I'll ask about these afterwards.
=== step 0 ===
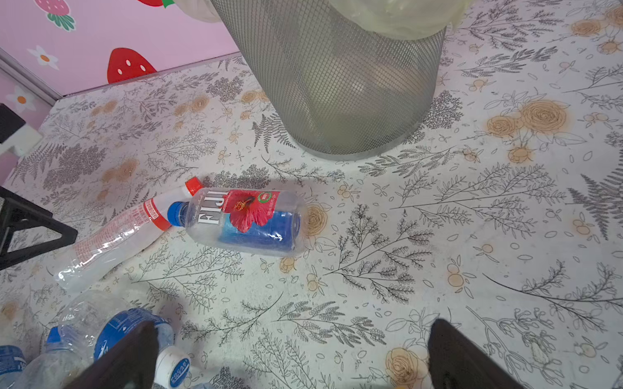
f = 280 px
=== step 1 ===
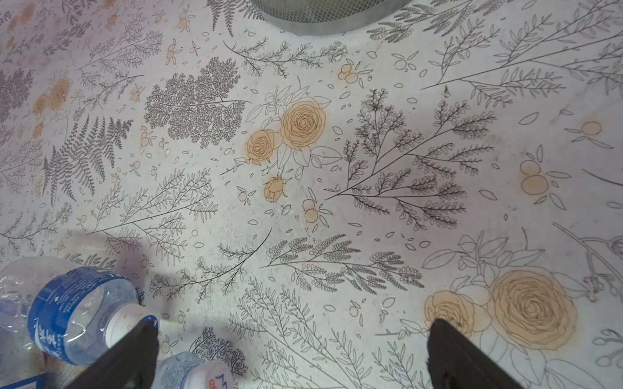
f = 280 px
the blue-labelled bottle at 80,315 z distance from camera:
19.7 cm
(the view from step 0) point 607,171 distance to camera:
28.6 cm
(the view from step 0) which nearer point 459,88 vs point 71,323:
point 71,323
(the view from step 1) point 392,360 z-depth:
18.3 cm
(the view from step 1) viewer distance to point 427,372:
17.6 cm
